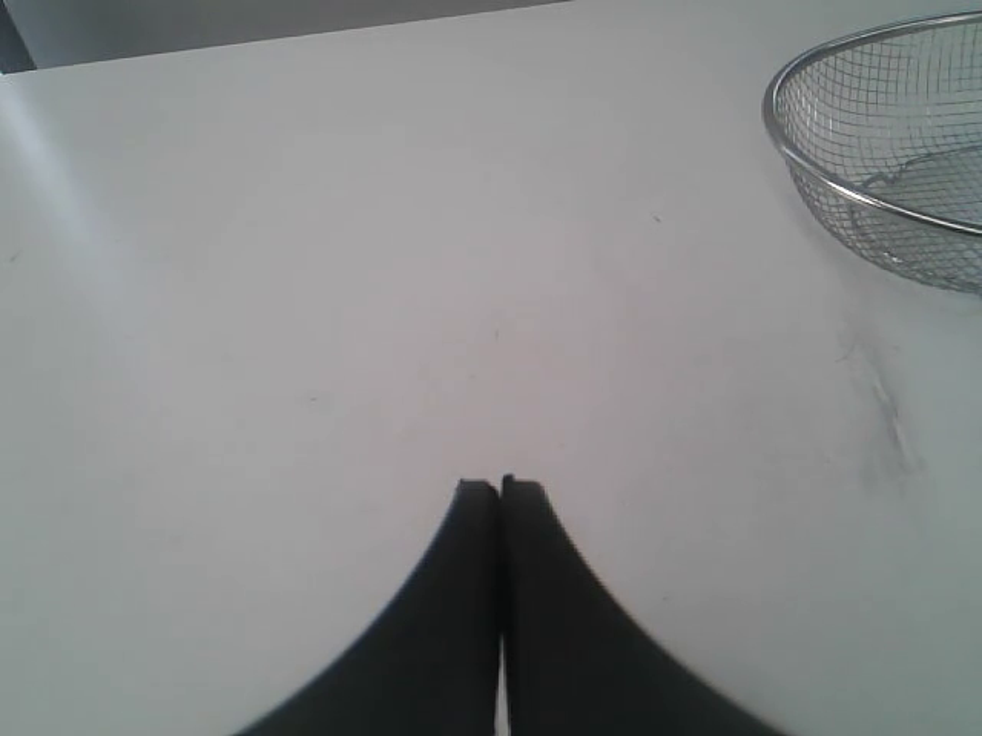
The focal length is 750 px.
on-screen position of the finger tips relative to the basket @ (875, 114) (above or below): Below
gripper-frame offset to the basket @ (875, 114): Right by 212 millimetres, then up by 38 millimetres, then forward by 337 millimetres
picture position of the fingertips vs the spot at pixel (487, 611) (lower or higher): Higher
